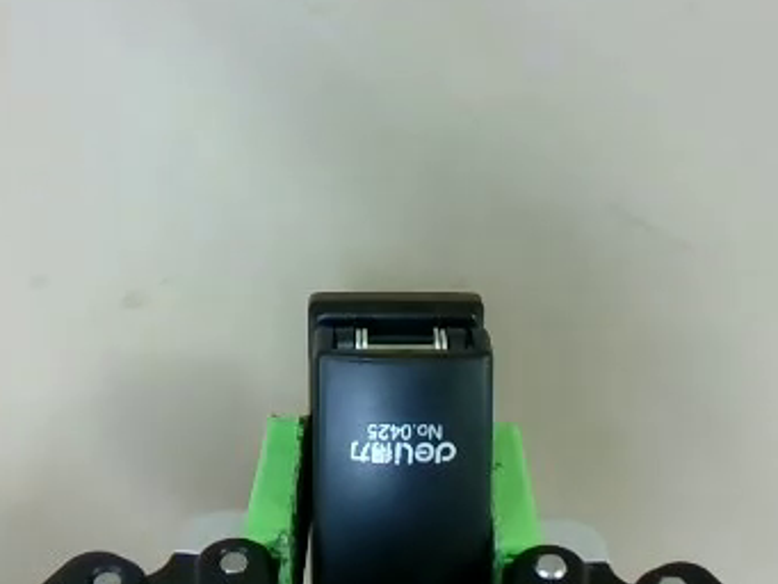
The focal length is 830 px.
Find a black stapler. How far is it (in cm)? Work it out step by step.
Position in the image: (400, 534)
Opposite edges: (309, 516), (491, 516)
Apparent size = 491 - 309 = 182 px
True size ~ 2.7 cm
Distance from the camera = focal length * true size / apparent size = 830 * 2.7 / 182 = 12.3 cm
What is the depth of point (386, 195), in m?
0.216
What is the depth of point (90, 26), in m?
0.208
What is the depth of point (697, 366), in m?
0.224
